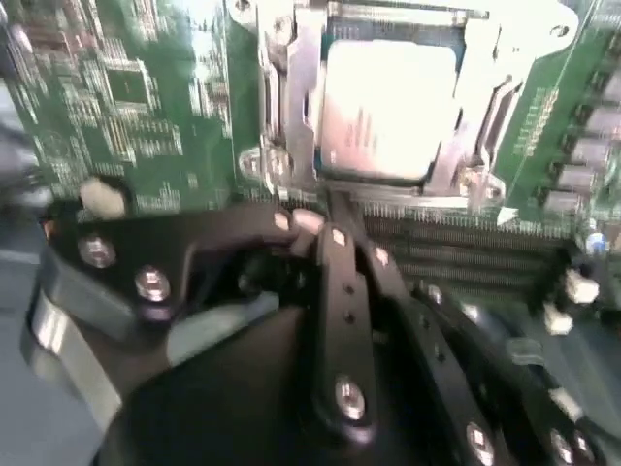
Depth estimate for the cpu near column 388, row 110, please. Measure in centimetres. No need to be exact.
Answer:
13 centimetres.
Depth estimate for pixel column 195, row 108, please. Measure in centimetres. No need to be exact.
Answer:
14 centimetres.
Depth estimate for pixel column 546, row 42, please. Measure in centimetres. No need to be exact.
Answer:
11 centimetres.
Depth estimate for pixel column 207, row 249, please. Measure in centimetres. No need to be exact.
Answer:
9 centimetres.
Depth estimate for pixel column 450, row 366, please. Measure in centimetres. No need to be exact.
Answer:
8 centimetres.
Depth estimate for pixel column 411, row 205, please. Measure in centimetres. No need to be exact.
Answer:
16 centimetres.
